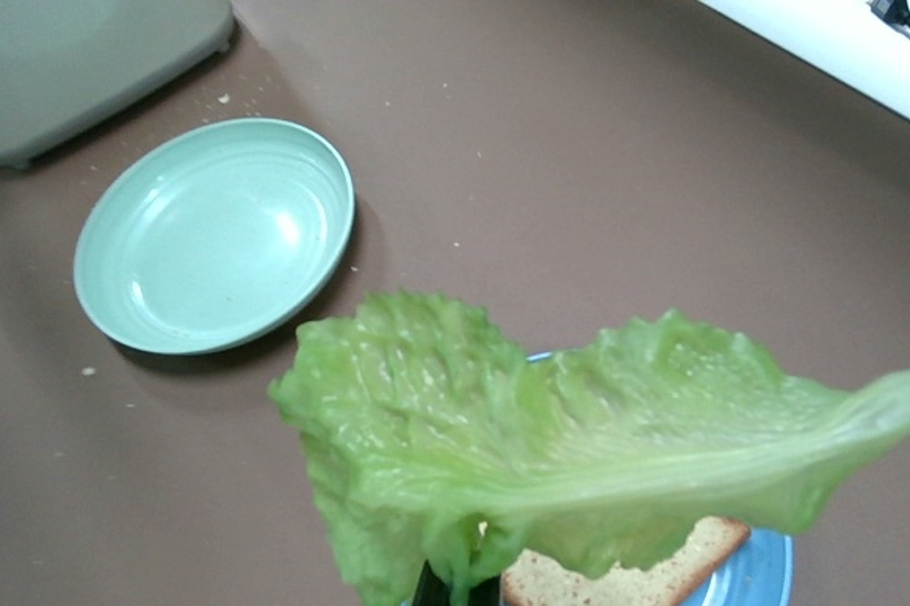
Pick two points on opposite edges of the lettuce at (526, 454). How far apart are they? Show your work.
Physical size ≈ 13.3 cm
Edges: (304, 450), (868, 462)
Size in the image = √((868 - 304)² + (462 - 450)²) = 564 px
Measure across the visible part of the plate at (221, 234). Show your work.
Physical size ≈ 20.4 cm
Edges: (81, 305), (347, 172)
Size in the image = √((347 - 81)² + (305 - 172)²) = 297 px
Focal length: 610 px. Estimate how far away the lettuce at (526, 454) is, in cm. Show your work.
Distance = focal length × physical size / size in the image = 610 × 13.3 / 564 = 14.4 cm
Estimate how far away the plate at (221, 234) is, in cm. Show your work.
Distance = focal length × physical size / size in the image = 610 × 20.4 / 297 = 41.9 cm
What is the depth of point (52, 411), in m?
0.406
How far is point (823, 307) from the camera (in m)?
0.375
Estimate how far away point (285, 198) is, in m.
0.448
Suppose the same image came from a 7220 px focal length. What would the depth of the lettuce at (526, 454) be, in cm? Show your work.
Distance = focal length × physical size / size in the image = 7220 × 13.3 / 564 = 170.3 cm
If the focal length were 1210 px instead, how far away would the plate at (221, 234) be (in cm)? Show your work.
Distance = focal length × physical size / size in the image = 1210 × 20.4 / 297 = 83.1 cm
